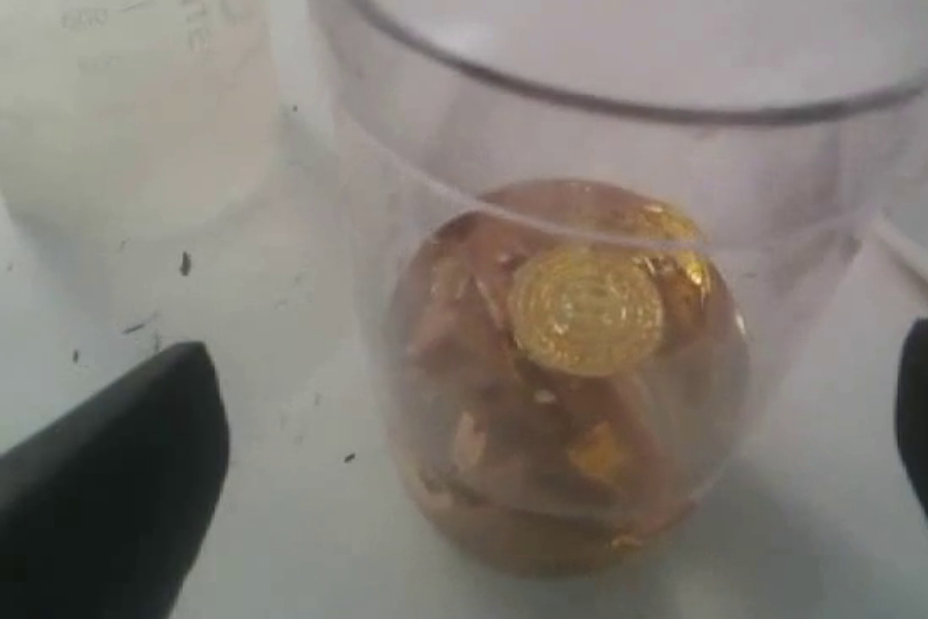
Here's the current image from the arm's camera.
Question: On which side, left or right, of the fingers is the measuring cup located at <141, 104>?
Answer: Left

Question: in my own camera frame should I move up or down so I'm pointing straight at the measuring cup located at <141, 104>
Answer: Up

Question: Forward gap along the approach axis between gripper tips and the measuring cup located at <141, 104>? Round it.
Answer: Roughly 12 cm

